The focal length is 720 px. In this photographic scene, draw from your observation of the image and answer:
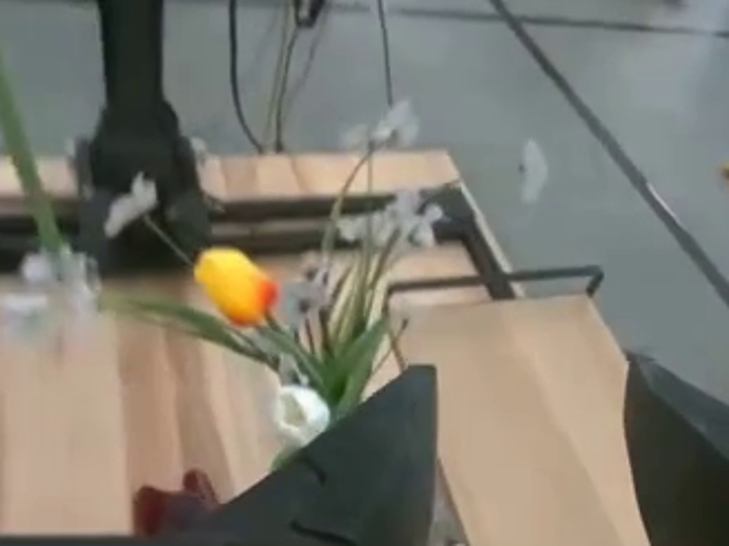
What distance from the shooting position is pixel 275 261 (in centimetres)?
81.9

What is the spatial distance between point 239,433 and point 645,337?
166.7 centimetres

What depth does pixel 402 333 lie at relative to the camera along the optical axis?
1.912 feet

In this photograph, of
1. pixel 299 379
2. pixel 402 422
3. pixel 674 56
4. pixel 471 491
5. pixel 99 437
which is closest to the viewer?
pixel 402 422

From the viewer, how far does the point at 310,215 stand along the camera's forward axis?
2.839ft

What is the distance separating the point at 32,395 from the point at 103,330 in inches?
3.40

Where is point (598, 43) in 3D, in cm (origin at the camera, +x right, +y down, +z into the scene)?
(111.8, -109.7, 332.0)

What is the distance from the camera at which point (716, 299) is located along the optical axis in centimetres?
220.0

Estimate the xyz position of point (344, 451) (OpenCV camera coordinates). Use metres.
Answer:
(-0.002, 0.018, 0.076)

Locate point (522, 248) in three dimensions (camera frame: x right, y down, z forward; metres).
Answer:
(0.499, -0.077, 2.225)

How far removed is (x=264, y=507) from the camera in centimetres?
6.5

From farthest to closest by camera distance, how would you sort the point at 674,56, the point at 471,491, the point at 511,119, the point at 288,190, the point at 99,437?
the point at 674,56, the point at 511,119, the point at 288,190, the point at 99,437, the point at 471,491

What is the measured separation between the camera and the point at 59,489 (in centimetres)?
60.8

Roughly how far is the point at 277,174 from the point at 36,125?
63.31 inches

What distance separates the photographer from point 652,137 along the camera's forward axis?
2830 mm

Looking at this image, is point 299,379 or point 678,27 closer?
point 299,379

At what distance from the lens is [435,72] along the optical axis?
2.87 m

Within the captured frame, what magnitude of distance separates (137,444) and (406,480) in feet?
2.00

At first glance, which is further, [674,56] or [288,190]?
[674,56]

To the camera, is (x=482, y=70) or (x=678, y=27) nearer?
(x=482, y=70)

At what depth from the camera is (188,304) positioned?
2.485 feet

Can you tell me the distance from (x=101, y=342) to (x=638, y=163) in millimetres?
2397

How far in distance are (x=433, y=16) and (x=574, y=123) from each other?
0.86m
